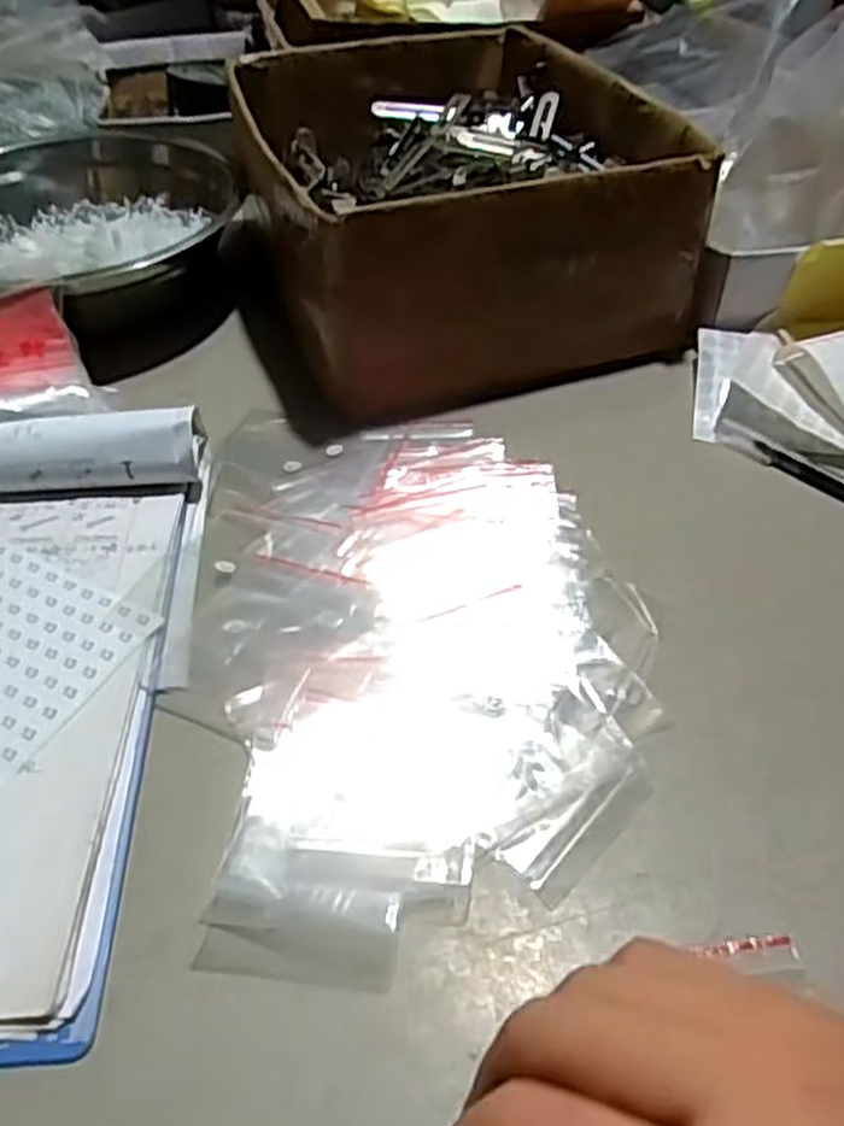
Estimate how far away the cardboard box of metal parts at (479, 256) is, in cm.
62.4
